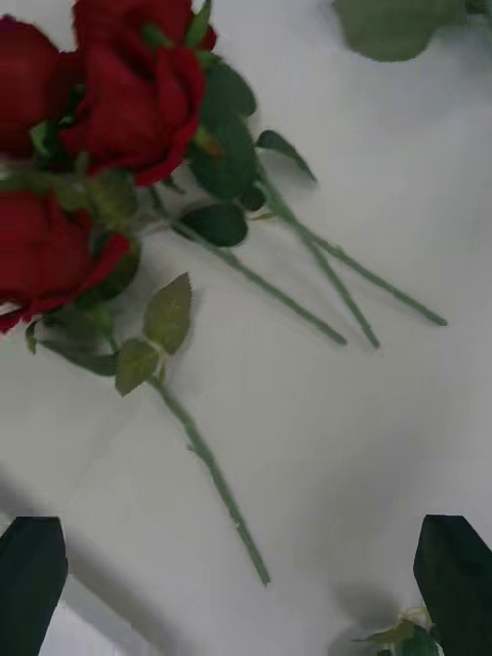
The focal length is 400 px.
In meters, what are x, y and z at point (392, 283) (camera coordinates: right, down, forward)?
(0.120, -0.036, 0.324)

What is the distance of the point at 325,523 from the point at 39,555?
0.25m

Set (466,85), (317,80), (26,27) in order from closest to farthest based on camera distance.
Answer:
(26,27) < (317,80) < (466,85)

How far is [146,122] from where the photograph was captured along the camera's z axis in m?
0.22

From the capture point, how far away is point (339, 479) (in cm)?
30.5

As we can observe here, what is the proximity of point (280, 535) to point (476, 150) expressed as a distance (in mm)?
359

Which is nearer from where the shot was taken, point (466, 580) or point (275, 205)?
point (466, 580)

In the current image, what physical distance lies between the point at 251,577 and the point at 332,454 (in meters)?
0.11

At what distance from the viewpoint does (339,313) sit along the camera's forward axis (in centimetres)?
31.4

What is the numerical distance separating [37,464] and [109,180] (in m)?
0.20

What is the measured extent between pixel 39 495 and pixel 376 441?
0.805ft

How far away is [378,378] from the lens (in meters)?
0.32

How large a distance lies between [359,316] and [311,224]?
0.264 ft

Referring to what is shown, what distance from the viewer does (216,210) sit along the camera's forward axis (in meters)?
0.29

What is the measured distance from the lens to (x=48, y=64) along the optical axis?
22.8 centimetres

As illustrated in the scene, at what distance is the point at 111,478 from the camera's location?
0.28 metres

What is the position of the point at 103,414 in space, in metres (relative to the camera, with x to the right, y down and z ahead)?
(-0.097, 0.060, 0.277)

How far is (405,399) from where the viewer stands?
0.32 meters

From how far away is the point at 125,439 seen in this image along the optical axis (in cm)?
27.9

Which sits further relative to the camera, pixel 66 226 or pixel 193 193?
pixel 193 193

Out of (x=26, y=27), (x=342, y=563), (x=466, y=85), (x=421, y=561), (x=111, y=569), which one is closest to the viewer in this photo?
(x=421, y=561)

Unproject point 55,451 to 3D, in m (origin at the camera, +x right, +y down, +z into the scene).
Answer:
(-0.127, 0.083, 0.270)

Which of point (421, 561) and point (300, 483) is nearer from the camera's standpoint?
point (421, 561)
